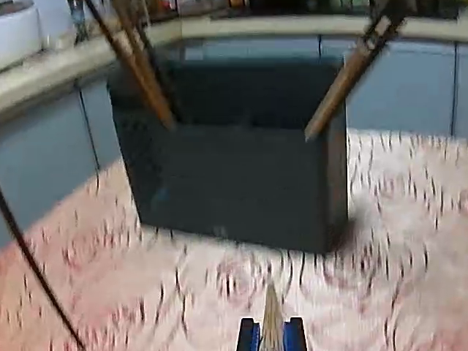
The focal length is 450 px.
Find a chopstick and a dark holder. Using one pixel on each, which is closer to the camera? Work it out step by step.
Chopstick: at (390, 6), depth ≈ 24.9 cm
Dark holder: at (240, 175), depth ≈ 37.8 cm
Compare the depths: 24.9 < 37.8
Answer: chopstick
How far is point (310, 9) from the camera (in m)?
1.277
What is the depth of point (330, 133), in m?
0.340
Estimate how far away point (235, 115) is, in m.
0.397
